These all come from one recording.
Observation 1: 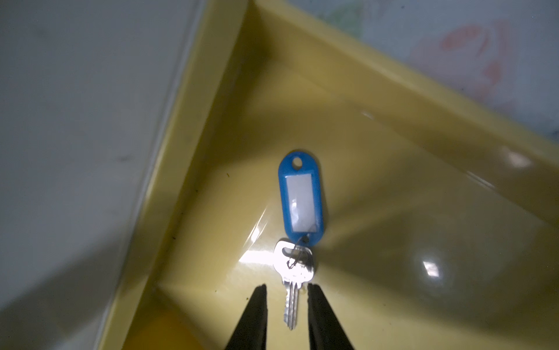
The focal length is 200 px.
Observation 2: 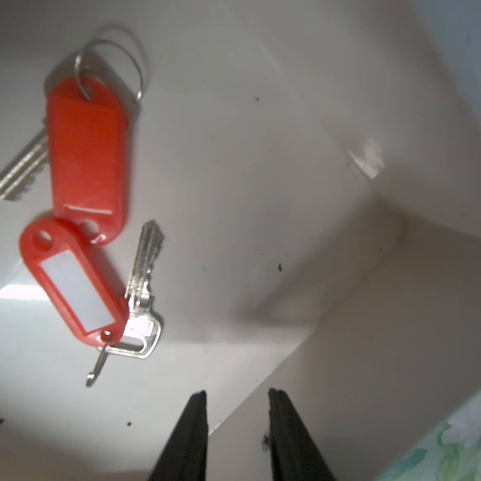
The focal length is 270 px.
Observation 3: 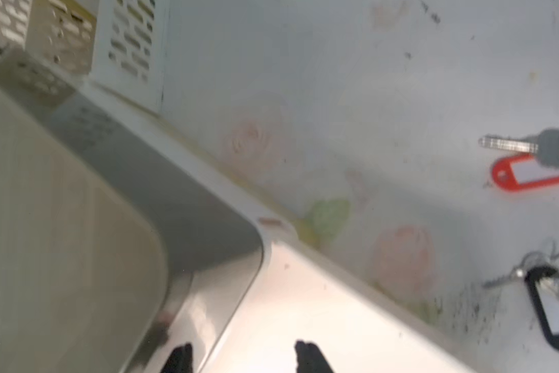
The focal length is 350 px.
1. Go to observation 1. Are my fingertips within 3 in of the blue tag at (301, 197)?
yes
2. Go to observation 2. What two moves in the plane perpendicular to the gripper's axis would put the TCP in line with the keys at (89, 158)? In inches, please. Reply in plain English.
Before approaching the keys at (89, 158), the arm must first move 2.0 in left and 2.8 in up.
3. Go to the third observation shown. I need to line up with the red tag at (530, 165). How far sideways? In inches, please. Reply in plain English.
The arm's lateral step to align the jaws with the red tag at (530, 165) is 7.8 in right.
